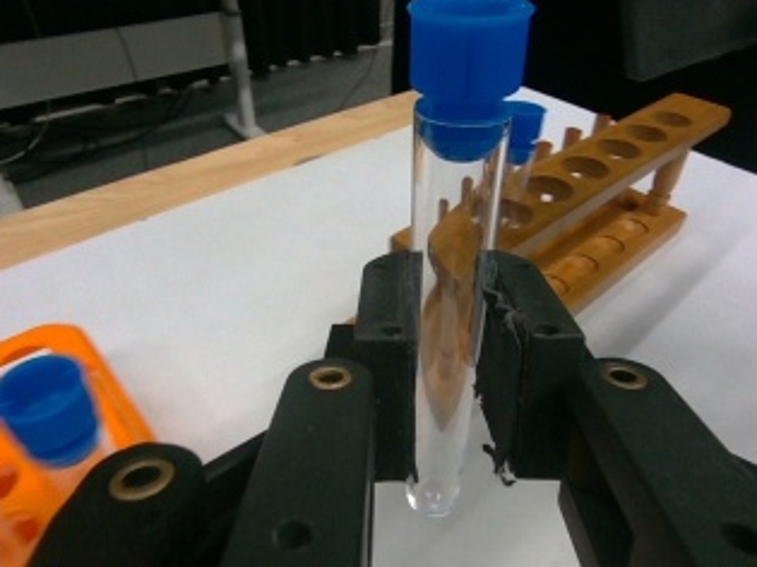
Input: Do you think the blue cap at (x=42, y=402) or the blue-capped test tube at (x=469, y=25) is closer to the camera?
Output: the blue-capped test tube
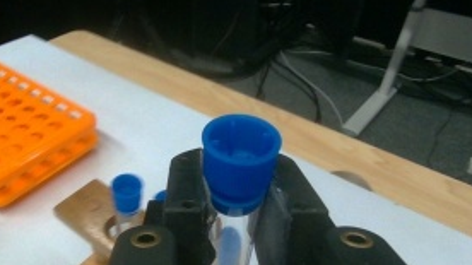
Input: Do you think the blue cap at (x=241, y=141) or the orange rack is closer to the camera?
Output: the blue cap
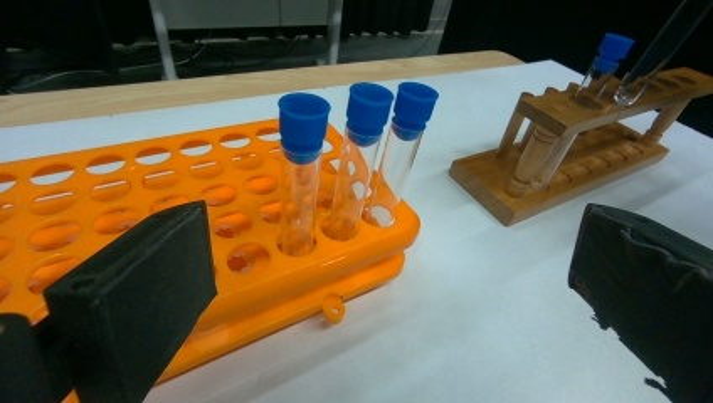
Input: Do you think the orange rack or the blue-capped test tube at (x=370, y=96) is closer to the camera?
Output: the blue-capped test tube
